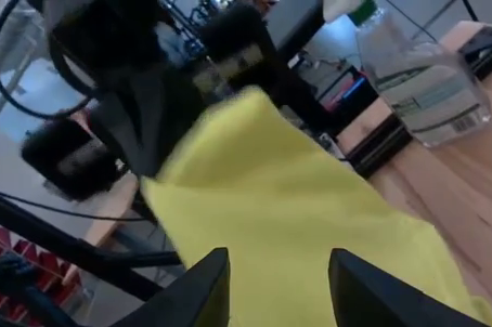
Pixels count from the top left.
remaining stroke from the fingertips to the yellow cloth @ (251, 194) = 3 inches
